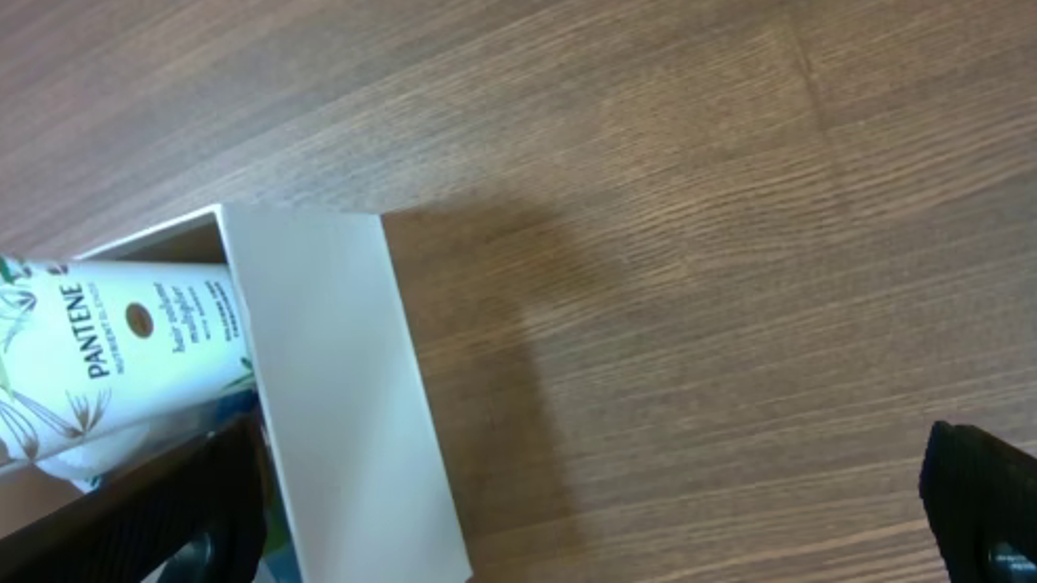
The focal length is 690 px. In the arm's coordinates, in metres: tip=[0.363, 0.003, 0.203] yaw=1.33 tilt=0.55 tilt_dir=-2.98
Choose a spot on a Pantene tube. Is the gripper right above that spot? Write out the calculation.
Pantene tube: pixel (95, 344)
Spot straight below the gripper: (729, 318)
Gap right in the picture ≈ -0.179 m
Gap up in the picture ≈ -0.001 m
Picture right, in the arm's axes = (cos(yaw), sin(yaw)) = (cos(1.33), sin(1.33)) = (0.238, 0.971)
Picture up, in the arm's axes = (-sin(yaw), cos(yaw)) = (-0.971, 0.238)
Move = gap right × picture right + gap up × picture up = -0.179 × (0.238, 0.971) + (-0.001) × (-0.971, 0.238) = (-0.042, -0.174) m
New position = tip + move = (0.363, 0.003) + (-0.042, -0.174) = (0.321, -0.171) m
Length of the move = √((-0.042)² + (-0.174)²) = 0.179 m
Lined up (within 0.02 m)? 0.179 ≥ 0.02, so no
